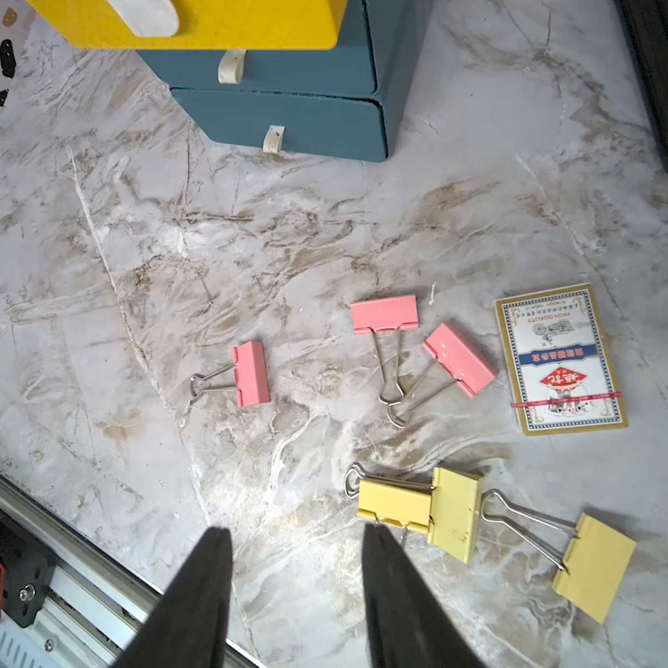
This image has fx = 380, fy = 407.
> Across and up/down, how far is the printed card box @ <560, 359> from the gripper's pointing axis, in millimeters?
171 millimeters right, 38 millimeters down
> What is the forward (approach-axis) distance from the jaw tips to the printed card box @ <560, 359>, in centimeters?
15.2 centimeters
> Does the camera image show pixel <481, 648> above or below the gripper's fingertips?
below
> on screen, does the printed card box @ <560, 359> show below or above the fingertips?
above
